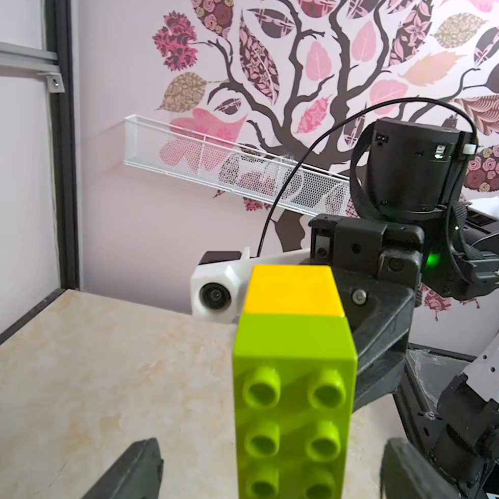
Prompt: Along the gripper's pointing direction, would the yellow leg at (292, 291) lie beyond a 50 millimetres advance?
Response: no

